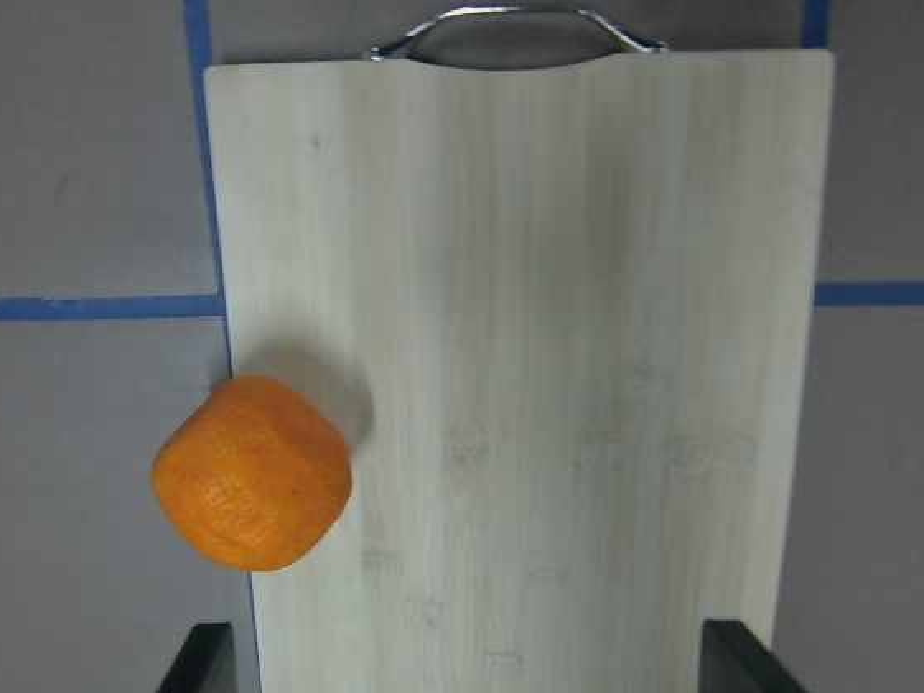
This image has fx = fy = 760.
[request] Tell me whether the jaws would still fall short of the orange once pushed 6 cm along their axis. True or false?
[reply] True
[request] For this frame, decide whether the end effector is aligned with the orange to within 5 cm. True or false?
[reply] False
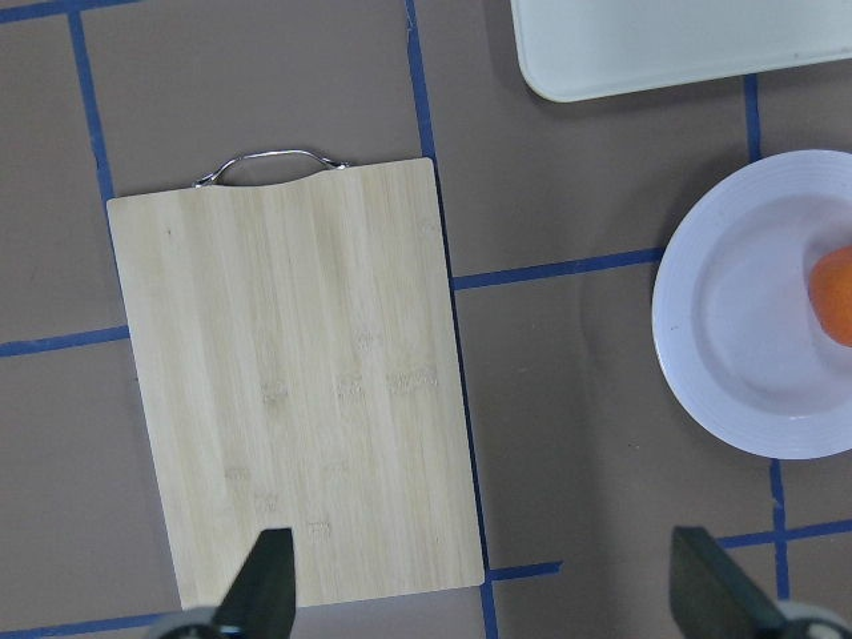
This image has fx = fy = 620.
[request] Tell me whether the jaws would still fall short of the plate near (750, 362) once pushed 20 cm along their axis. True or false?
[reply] True
